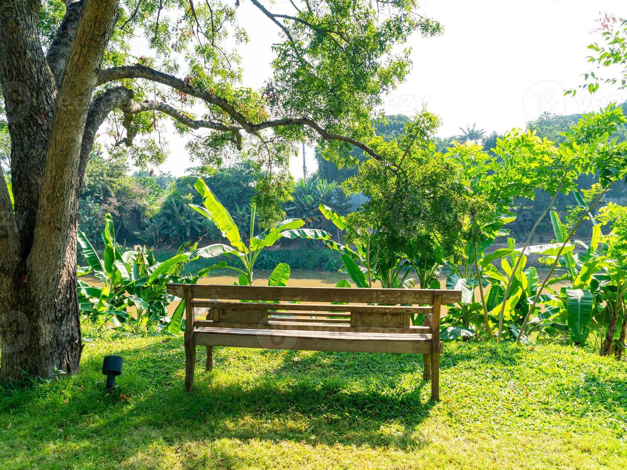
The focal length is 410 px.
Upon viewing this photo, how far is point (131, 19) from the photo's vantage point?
613 cm

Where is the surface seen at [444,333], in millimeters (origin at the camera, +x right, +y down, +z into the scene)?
(1848, 1394, 5797)

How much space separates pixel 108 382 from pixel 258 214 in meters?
3.74

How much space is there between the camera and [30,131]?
340cm

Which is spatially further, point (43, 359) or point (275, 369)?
point (275, 369)

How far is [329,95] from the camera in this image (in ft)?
16.6

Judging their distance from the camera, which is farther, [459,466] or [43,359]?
[43,359]

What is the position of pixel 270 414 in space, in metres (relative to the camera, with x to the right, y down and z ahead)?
(-0.32, 1.35, 3.07)

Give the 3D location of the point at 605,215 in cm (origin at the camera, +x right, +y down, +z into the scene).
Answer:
(378, -25, 531)

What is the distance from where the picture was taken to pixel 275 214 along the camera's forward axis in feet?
20.8

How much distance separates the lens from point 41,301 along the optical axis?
10.8 feet

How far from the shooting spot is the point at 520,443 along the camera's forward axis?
2756 mm

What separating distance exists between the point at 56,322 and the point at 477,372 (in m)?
3.85

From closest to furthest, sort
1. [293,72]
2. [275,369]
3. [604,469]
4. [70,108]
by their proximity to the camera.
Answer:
[604,469] < [70,108] < [275,369] < [293,72]

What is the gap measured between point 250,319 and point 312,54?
3.30 m

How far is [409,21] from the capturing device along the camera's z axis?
200 inches

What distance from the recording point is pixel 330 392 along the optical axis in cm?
349

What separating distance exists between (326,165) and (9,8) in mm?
31063

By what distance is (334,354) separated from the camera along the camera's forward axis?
4.69 metres

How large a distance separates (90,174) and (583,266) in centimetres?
2624

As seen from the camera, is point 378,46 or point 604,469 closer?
point 604,469

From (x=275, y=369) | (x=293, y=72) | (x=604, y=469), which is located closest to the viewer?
(x=604, y=469)

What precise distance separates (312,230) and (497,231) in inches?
119
